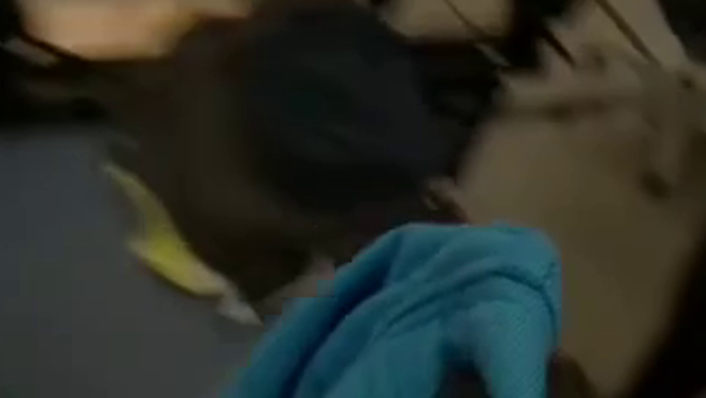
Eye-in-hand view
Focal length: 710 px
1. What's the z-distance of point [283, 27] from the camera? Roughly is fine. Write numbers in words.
twenty-seven inches
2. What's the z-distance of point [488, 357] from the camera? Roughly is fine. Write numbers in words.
four inches
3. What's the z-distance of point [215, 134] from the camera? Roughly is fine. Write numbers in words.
twenty-five inches
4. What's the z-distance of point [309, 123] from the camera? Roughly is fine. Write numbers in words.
twenty-five inches
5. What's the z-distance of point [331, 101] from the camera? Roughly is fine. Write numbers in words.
twenty-six inches
